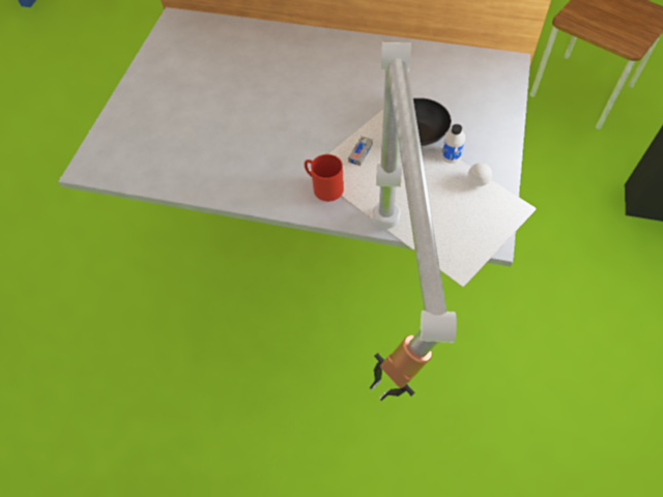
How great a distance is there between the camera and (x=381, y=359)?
1.159 m

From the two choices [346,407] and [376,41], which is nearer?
[376,41]

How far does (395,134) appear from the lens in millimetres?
1291

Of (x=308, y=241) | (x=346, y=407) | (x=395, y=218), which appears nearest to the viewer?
(x=395, y=218)

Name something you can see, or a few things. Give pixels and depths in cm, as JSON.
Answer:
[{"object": "bottle", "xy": [453, 144], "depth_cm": 155.8}, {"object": "mug", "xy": [326, 170], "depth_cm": 158.9}, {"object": "box", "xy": [361, 150], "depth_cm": 163.8}, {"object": "ball", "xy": [480, 174], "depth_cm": 152.6}]

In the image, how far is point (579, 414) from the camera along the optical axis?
6.958 feet

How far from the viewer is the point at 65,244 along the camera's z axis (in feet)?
8.641

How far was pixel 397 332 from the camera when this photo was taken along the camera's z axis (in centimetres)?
232.9

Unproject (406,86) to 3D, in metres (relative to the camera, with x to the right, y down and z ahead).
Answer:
(0.155, -0.335, 1.164)

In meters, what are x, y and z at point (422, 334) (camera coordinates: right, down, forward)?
(0.166, 0.159, 1.031)

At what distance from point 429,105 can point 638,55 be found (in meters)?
1.380

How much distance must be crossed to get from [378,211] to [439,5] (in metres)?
0.767

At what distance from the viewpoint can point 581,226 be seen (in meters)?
2.558

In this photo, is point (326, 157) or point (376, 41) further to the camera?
point (376, 41)

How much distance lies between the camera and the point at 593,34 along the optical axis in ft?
8.369

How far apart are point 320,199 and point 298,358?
92.9 cm

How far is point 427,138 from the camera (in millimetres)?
1676

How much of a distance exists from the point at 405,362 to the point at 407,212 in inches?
22.19
